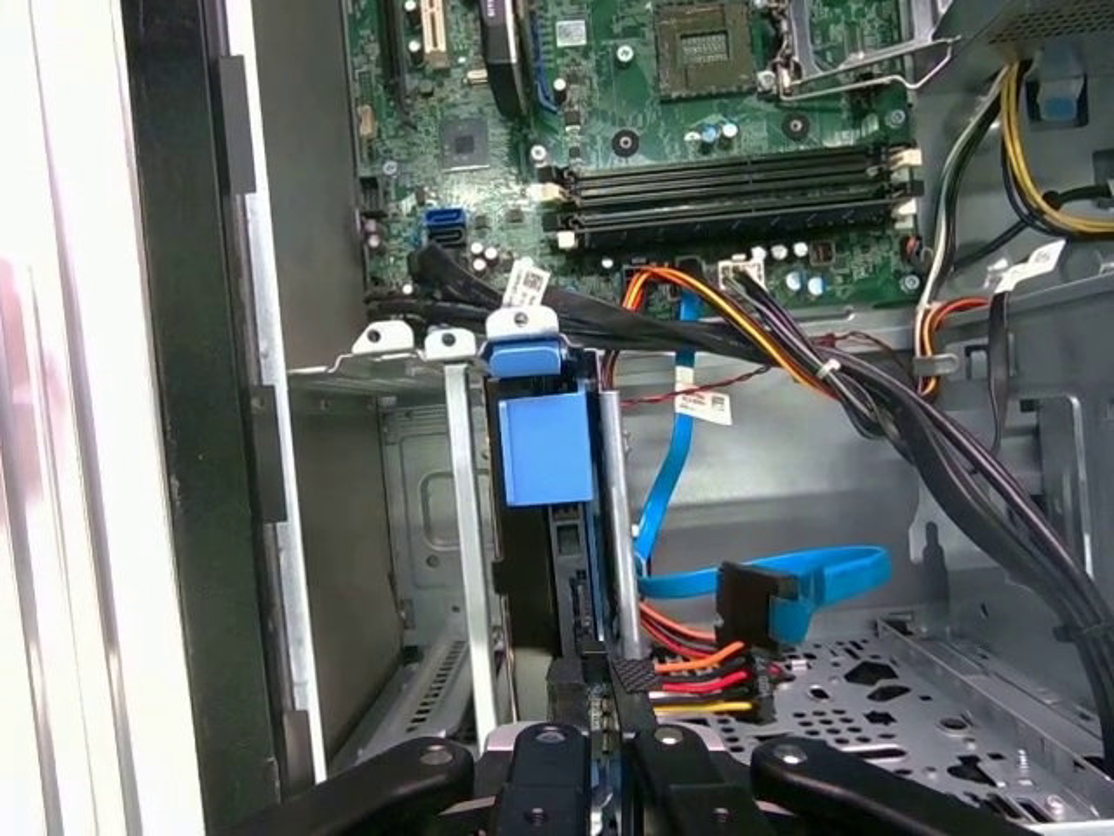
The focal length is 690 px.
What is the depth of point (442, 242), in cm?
30.1
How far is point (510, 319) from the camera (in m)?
0.17
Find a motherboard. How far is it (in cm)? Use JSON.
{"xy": [585, 138], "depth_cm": 30.6}
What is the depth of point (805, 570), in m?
0.20
